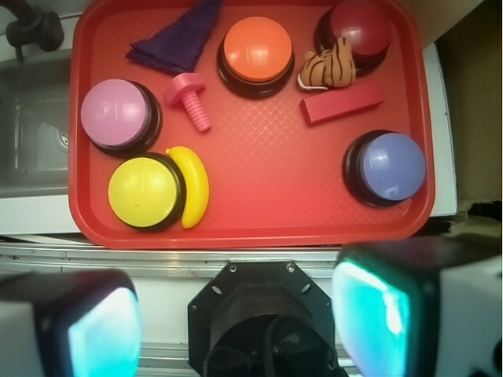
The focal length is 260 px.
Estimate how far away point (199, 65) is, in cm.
29.3
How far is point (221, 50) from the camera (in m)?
0.270
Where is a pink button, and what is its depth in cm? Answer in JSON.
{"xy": [119, 114], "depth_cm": 26.0}
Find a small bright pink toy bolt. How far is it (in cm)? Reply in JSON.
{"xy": [190, 97], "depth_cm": 27.1}
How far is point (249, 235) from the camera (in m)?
0.279
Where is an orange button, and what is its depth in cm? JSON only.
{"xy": [255, 51], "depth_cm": 26.0}
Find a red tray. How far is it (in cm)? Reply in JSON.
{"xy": [267, 204], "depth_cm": 28.9}
